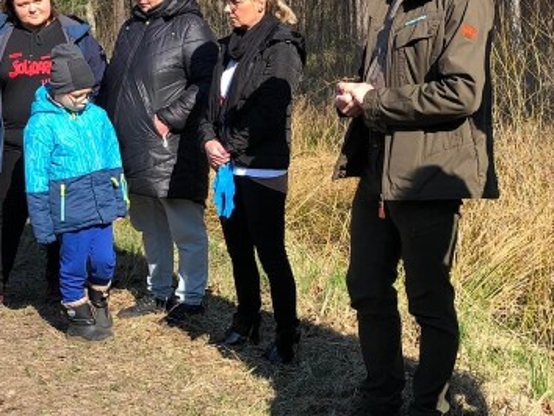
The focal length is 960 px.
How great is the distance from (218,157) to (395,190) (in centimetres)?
152

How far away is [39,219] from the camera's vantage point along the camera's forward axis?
5.05 meters

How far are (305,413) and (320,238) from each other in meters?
2.93

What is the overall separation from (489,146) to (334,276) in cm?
255

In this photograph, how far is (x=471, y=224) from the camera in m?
5.86

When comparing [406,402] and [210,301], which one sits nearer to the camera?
[406,402]

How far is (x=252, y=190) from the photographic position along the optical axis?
15.4 feet

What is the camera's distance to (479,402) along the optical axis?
418 cm

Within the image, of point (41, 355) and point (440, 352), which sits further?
point (41, 355)

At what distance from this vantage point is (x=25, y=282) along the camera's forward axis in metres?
6.30

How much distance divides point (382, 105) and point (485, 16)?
47cm

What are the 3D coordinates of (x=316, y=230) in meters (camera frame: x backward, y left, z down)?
(-7.07, -0.30, 0.17)

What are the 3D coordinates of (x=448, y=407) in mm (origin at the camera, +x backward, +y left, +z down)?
(-3673, -662, 771)

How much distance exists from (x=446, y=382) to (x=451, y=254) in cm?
51

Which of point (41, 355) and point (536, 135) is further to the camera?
point (536, 135)

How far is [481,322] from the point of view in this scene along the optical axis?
5025 mm

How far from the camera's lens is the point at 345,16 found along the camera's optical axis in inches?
1173

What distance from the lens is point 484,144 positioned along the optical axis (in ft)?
11.3

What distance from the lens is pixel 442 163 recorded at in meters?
3.34

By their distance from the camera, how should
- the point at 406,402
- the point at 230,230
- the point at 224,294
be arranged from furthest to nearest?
1. the point at 224,294
2. the point at 230,230
3. the point at 406,402

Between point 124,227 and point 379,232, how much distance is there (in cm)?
398

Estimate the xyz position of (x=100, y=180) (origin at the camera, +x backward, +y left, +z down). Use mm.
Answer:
(-5079, 929, -144)

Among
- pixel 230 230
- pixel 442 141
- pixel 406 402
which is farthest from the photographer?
pixel 230 230
